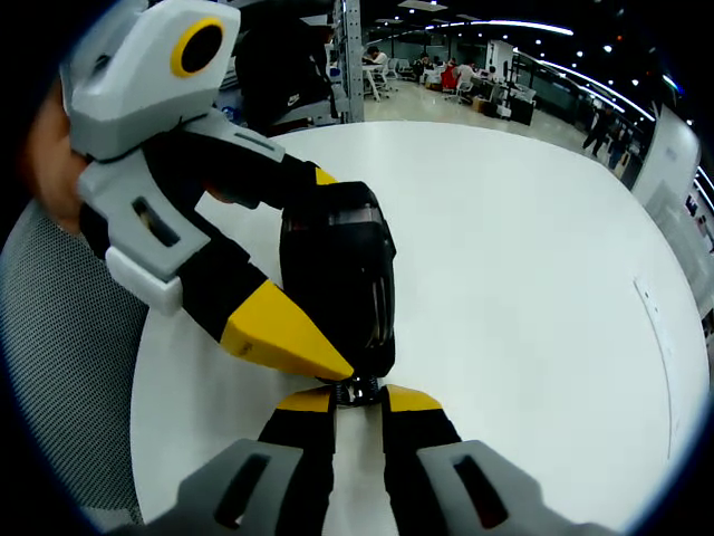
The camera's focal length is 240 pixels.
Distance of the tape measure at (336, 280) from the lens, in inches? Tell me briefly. Close to 3.3 in.
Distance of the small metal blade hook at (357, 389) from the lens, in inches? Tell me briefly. Close to 4.4 in.
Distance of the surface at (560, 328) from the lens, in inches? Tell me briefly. Close to 5.2 in.
